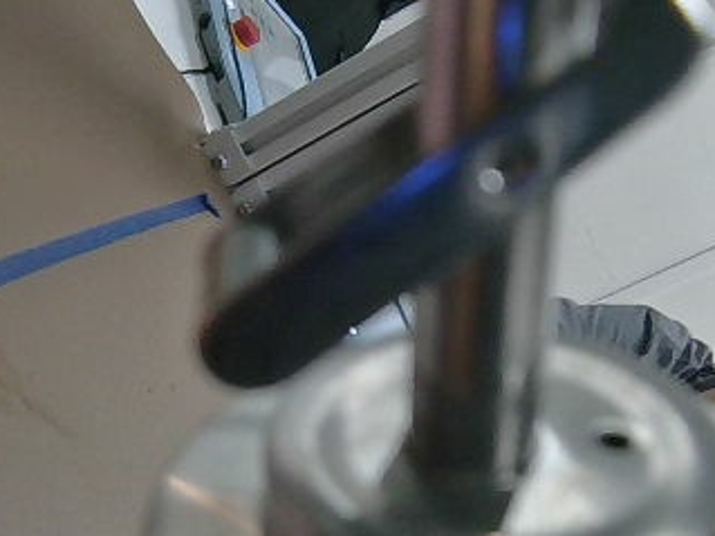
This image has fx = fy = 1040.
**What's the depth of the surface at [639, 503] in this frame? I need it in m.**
0.113 meters

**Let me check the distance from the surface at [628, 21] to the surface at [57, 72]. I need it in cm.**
46.6 centimeters

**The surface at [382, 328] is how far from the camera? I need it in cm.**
13.6 centimeters

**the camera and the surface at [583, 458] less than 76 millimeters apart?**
no

